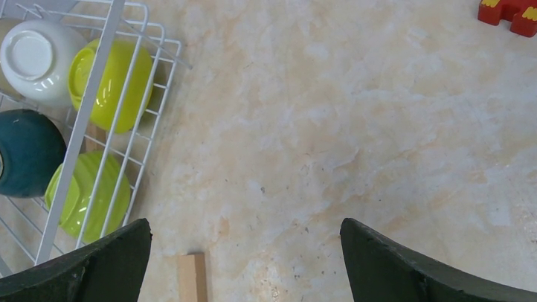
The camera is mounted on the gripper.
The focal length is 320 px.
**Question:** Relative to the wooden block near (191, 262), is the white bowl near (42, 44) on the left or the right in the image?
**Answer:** left

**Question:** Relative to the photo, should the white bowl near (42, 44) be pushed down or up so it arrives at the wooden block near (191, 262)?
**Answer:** down

